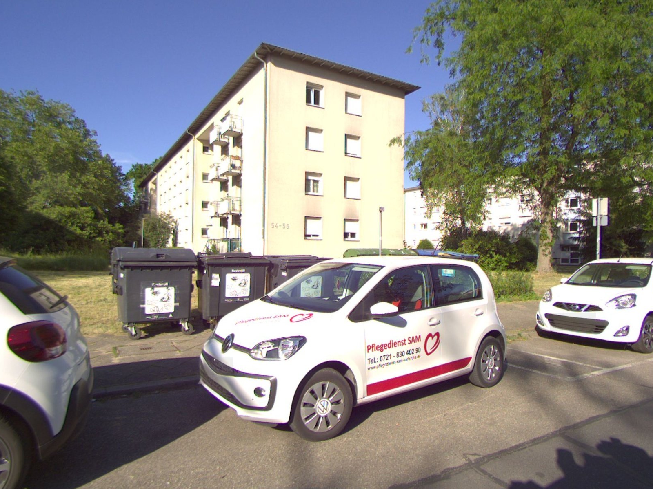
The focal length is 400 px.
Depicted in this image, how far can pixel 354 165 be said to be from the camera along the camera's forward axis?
27.5m

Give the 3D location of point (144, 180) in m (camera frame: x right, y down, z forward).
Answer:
(-32.67, -11.05, 71.16)

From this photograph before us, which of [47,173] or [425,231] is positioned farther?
[425,231]

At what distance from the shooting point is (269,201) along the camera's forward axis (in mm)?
24252

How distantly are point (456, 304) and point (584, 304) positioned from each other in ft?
12.9

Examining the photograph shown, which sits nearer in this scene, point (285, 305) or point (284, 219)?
point (285, 305)

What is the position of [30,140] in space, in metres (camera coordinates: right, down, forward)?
(-41.04, -13.90, 54.53)

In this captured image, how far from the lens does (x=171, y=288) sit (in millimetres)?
6626

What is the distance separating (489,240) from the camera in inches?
1075

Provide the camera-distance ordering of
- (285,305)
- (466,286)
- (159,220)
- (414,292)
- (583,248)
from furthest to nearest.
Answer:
(159,220), (583,248), (466,286), (414,292), (285,305)

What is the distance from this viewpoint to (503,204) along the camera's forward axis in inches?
2156

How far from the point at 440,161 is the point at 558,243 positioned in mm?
29985

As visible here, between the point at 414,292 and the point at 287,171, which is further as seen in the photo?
the point at 287,171

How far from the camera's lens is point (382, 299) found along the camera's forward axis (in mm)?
3553

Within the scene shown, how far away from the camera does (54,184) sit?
50811 mm

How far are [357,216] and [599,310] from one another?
69.9 ft

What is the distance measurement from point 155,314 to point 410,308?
14.6ft

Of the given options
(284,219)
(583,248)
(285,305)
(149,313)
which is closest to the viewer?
(285,305)

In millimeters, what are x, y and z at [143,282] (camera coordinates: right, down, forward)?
(-2933, 581, 6346)

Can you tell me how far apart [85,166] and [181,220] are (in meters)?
22.8

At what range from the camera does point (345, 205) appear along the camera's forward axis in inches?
1068

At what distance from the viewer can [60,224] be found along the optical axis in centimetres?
3009

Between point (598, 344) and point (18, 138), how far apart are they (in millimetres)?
66679
